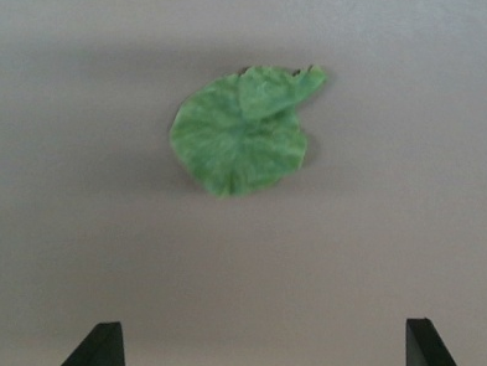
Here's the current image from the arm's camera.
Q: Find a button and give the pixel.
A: Not in this picture
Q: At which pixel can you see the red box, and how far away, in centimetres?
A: Red box not visible
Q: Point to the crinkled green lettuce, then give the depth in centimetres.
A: (241, 130), 41 cm
